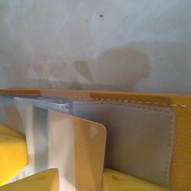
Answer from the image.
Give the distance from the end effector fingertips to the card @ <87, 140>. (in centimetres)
2.5 cm
